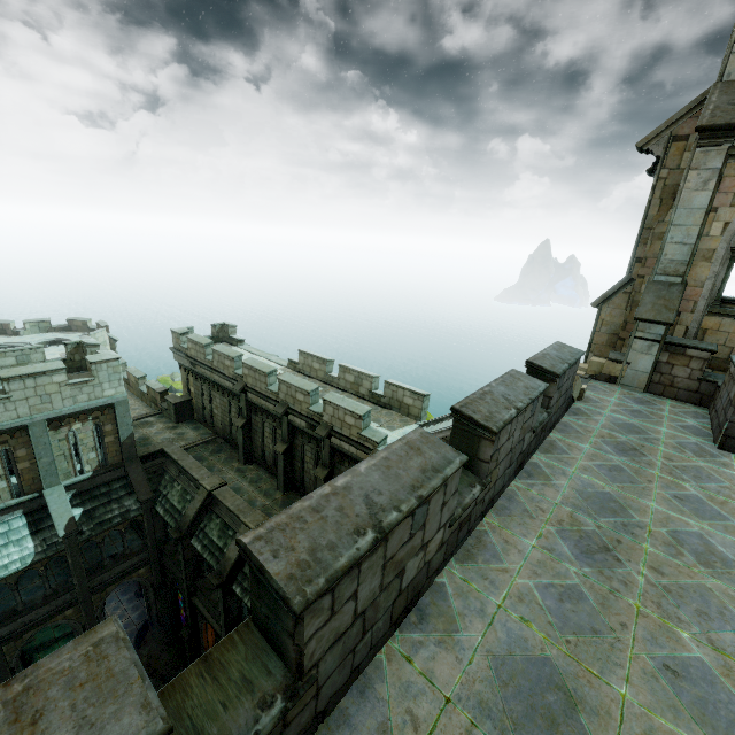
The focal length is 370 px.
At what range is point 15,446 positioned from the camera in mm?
15477

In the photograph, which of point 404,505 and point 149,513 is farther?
point 149,513

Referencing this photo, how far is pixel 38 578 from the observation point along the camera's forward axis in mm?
18594

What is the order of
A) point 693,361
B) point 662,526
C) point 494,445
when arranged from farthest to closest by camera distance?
point 693,361 → point 662,526 → point 494,445

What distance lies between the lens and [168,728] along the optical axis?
1.68 m

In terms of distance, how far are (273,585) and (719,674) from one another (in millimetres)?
4557

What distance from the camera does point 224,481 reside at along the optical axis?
1778 centimetres

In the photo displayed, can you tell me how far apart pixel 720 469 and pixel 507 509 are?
5082 mm

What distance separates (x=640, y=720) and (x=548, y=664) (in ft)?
2.45

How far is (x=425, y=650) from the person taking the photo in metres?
3.63

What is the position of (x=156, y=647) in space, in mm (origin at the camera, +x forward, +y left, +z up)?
(20766, 11908, -15801)

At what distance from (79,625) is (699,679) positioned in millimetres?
24903

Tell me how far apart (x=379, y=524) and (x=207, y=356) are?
69.0 ft

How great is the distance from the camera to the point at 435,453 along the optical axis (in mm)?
3941

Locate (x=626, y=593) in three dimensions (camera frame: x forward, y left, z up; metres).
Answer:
(4.42, -3.11, -2.71)

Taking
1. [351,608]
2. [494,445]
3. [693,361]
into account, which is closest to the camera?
[351,608]

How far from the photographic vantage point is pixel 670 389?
10742 mm

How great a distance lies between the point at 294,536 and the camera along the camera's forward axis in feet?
8.79

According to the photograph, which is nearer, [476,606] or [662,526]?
[476,606]

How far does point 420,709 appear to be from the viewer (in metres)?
3.17

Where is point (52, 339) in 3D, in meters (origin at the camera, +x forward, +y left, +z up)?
(38.50, 33.03, 2.95)

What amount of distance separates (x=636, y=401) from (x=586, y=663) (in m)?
8.92

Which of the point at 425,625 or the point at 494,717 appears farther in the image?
the point at 425,625
